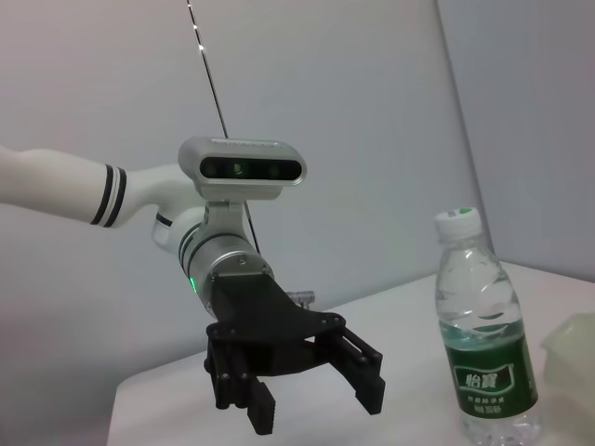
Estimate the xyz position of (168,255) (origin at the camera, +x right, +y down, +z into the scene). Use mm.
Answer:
(-187, 43, 782)

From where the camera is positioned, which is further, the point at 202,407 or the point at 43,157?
the point at 202,407

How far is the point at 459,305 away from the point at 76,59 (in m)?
0.576

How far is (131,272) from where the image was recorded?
0.769 meters

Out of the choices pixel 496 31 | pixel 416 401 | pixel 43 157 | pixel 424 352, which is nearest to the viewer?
pixel 43 157

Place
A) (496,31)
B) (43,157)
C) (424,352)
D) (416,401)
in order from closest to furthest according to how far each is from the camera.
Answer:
(43,157), (416,401), (424,352), (496,31)

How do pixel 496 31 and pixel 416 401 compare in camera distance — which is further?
pixel 496 31

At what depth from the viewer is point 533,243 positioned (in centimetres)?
79.9

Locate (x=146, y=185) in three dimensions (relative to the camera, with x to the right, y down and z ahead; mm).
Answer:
(-135, -34, 484)

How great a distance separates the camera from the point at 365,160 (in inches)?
33.35

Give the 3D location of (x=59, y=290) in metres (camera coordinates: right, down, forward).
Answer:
(-0.319, 0.086, 0.744)

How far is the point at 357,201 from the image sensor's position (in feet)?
2.795

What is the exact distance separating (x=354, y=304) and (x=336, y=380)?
0.812 ft

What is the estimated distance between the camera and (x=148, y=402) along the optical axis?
67.4 centimetres

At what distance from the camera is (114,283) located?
2.505 feet

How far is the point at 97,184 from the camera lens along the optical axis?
46.3 centimetres

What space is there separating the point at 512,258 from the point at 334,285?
0.272 m

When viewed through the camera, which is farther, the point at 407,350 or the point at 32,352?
the point at 32,352

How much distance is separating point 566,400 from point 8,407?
67.9 centimetres

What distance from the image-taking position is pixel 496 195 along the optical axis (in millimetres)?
845

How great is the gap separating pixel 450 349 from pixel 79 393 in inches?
21.74

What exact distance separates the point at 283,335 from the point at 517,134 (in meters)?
0.556

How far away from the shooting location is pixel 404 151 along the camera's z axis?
86.1 cm
